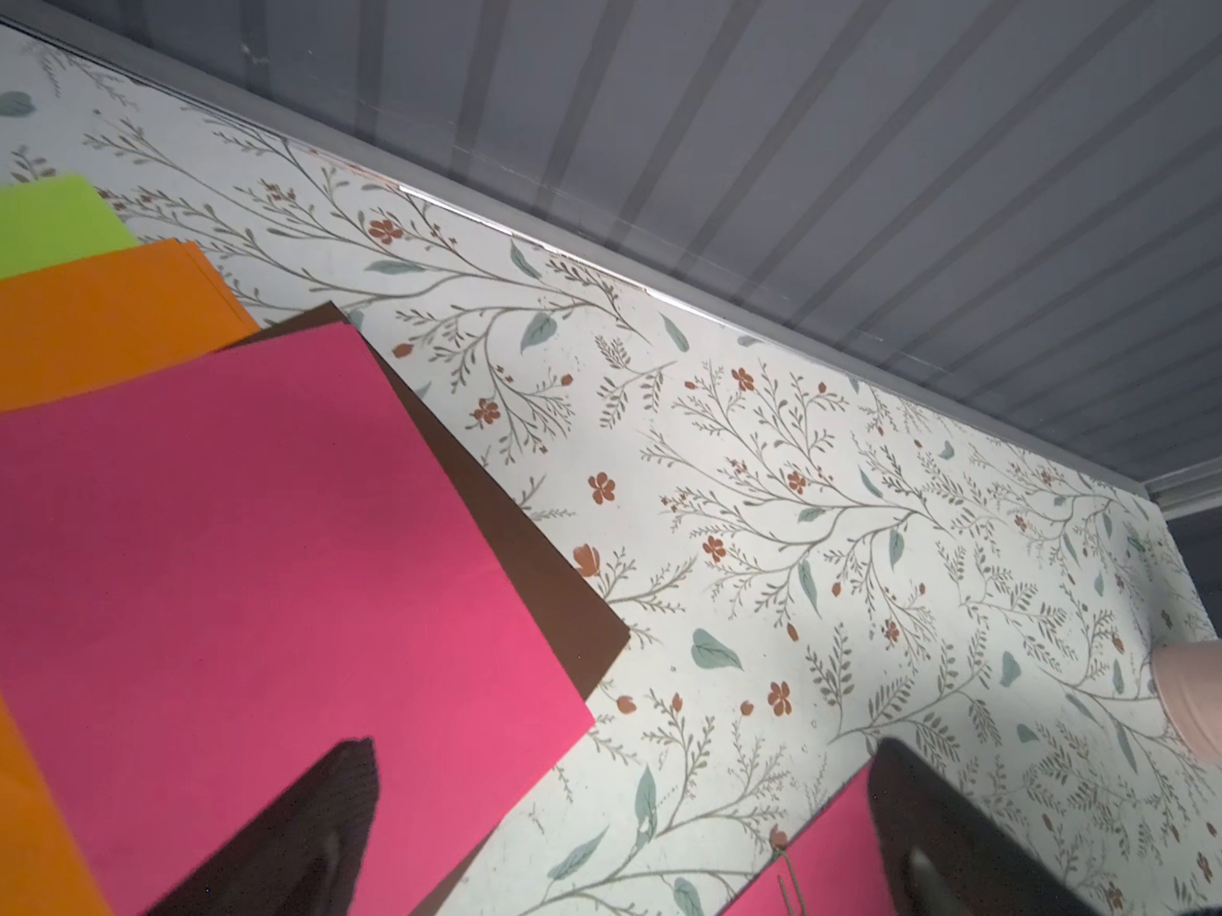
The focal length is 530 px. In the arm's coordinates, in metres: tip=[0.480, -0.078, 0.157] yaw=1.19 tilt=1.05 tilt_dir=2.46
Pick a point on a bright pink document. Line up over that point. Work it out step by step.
Bright pink document: pixel (234, 593)
Where the gripper would land: (453, 773)
Offset right in the picture ≈ -0.087 m
Offset up in the picture ≈ 0.054 m
Picture right, in the arm's axes = (cos(yaw), sin(yaw)) = (cos(1.19), sin(1.19)) = (0.372, 0.928)
Picture up, in the arm's axes = (-sin(yaw), cos(yaw)) = (-0.928, 0.372)
Move = offset right * picture right + offset up * picture up = -0.087 * (0.372, 0.928) + 0.054 * (-0.928, 0.372) = (-0.082, -0.061) m
New position = tip + move = (0.480, -0.078) + (-0.082, -0.061) = (0.398, -0.139) m
Length of the move = sqrt((-0.082)^2 + (-0.061)^2) = 0.102 m
Lined up already (within 0.02 m)? 0.102 >= 0.02, so no
